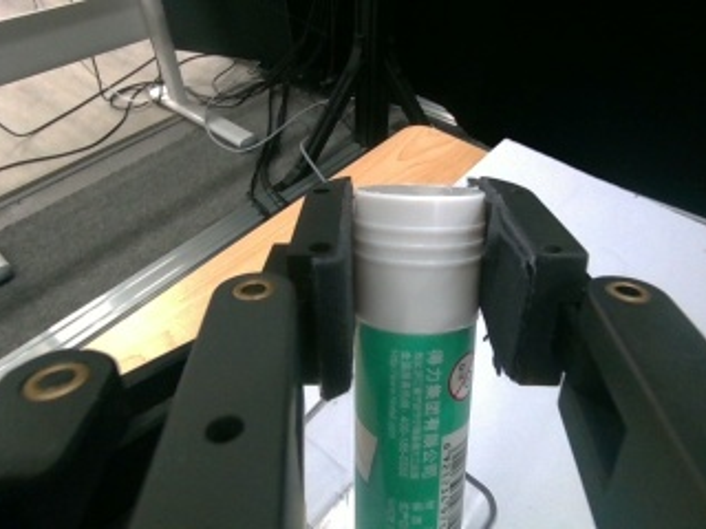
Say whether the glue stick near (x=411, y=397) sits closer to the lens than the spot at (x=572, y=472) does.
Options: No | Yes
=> Yes
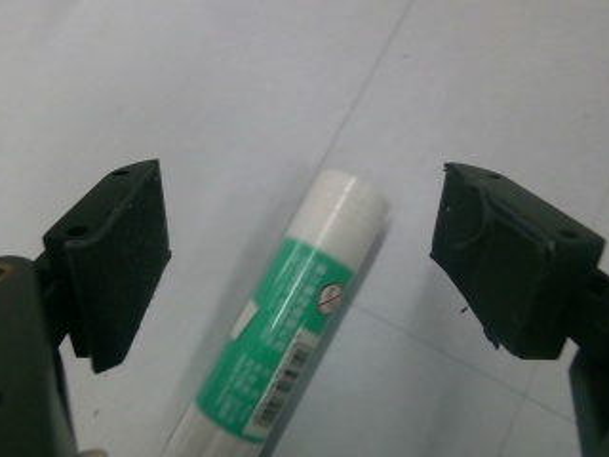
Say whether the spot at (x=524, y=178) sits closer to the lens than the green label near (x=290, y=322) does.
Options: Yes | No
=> No
